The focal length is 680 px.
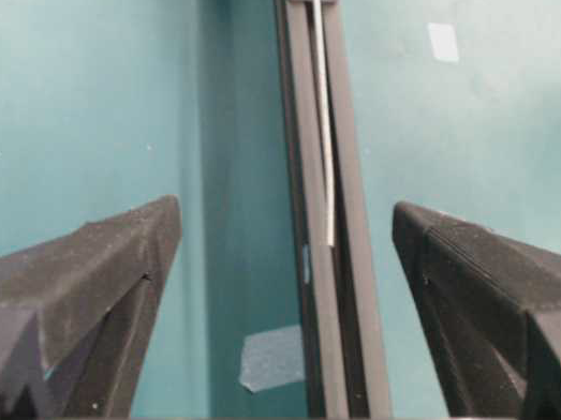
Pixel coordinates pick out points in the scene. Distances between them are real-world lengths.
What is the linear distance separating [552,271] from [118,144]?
0.172m

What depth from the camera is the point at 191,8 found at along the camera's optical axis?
0.887 ft

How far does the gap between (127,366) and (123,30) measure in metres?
0.166

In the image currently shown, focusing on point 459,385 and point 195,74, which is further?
point 195,74

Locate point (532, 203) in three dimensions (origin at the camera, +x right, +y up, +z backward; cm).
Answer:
(10.0, 0.3, -27.3)

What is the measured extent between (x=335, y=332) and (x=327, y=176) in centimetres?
5.0

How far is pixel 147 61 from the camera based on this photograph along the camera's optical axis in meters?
0.257

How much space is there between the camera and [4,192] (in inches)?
8.97

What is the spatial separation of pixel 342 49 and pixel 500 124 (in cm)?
8.8

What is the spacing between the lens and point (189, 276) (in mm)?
231

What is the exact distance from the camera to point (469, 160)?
0.274 meters

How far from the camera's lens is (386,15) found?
293mm

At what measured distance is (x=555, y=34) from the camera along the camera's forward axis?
309mm

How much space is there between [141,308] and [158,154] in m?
0.114

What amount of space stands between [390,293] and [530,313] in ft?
0.505

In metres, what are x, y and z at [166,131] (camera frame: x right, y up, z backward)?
(-0.042, 0.029, -0.249)

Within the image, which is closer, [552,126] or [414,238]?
[414,238]

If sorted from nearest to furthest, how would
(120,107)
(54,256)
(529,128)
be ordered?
(54,256)
(120,107)
(529,128)

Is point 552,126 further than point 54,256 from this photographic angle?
Yes

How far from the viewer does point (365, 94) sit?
275 mm

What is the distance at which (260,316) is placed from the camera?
23.1 centimetres

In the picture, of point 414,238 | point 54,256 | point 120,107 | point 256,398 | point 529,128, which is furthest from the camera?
point 529,128

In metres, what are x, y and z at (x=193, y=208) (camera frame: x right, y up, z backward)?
(-0.031, 0.001, -0.240)
